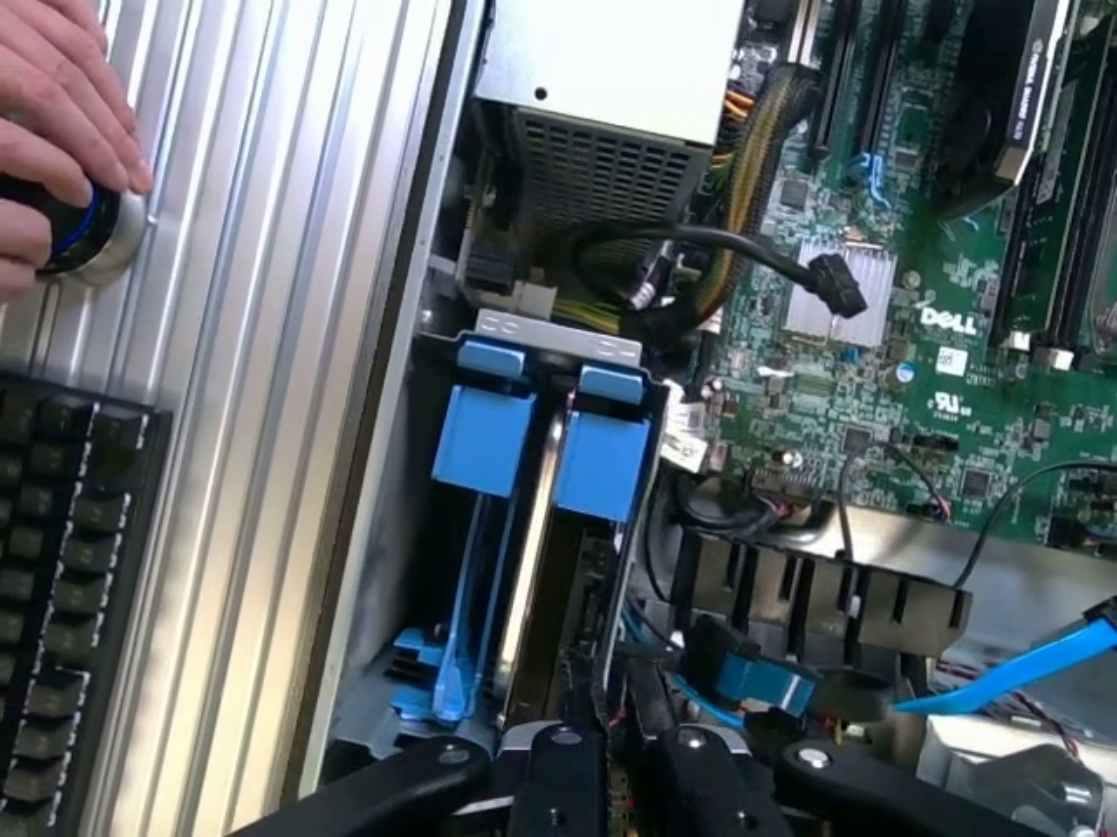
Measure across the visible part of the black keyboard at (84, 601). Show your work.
Real size ≈ 19.5 cm
Edges: (84, 393), (84, 794)
Size in the image = 794 - 393 = 401 px
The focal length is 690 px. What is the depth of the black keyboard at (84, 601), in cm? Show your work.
Depth = focal length * real size / size in the image = 690 * 19.5 / 401 = 33.6 cm
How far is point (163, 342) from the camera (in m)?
0.344
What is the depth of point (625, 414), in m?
0.188
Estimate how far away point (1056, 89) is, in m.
0.248
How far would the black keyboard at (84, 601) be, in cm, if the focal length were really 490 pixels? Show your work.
Depth = focal length * real size / size in the image = 490 * 19.5 / 401 = 23.8 cm
